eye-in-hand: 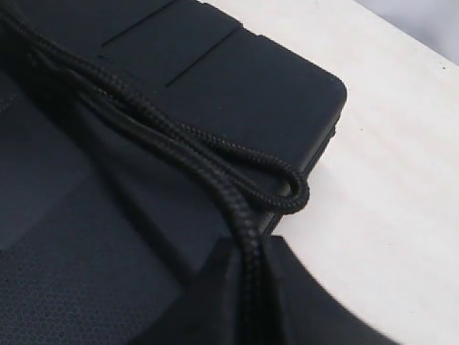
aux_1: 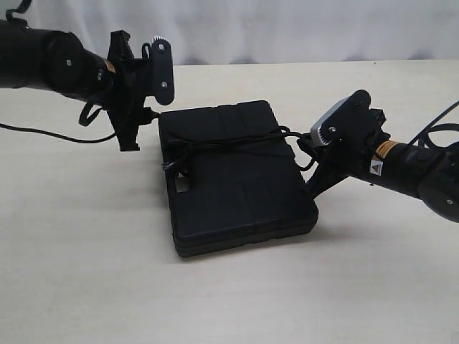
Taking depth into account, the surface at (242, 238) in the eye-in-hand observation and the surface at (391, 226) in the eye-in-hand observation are 0.19m apart.
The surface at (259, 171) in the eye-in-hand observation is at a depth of 0.19m.
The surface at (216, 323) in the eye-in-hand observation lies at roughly 0.07m from the camera.
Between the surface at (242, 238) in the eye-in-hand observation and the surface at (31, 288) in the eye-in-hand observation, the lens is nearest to the surface at (242, 238) in the eye-in-hand observation.
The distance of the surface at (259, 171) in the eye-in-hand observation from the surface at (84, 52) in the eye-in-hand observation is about 0.10m.
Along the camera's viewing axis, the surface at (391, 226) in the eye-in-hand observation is 0.27m out.
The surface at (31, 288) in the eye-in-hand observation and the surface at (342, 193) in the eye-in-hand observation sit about 0.19m from each other.
